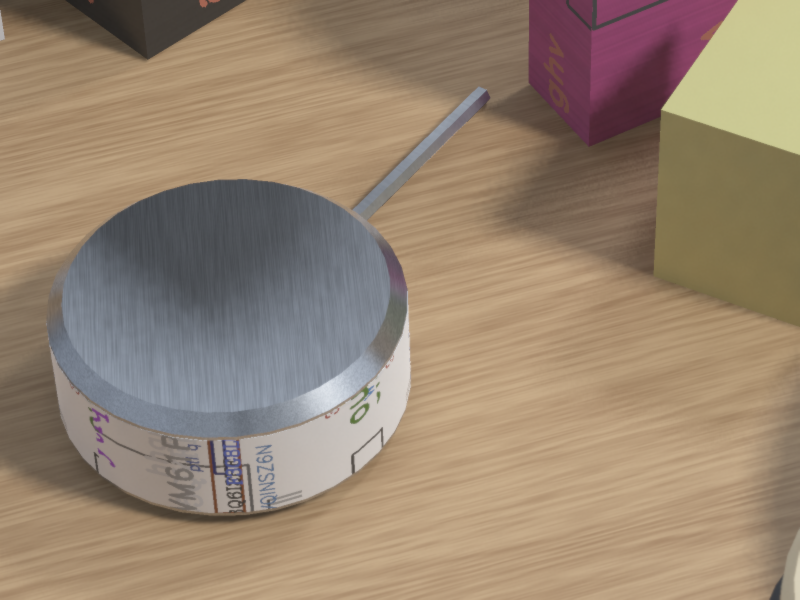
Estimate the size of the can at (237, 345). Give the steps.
True size ≈ 8.3 cm
Edge pixels: (54, 372), (408, 321)
Size in the image = sqrt((408 - 54)^2 + (372 - 321)^2) = 358 px
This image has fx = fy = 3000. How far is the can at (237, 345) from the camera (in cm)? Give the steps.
Distance = focal length * true size / size in the image = 3000 * 8.3 / 358 = 69.6 cm
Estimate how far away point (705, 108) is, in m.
0.710
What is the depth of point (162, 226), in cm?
71.7
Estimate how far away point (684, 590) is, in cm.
67.9
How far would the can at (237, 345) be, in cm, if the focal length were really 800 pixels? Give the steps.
Distance = focal length * true size / size in the image = 800 * 8.3 / 358 = 18.5 cm
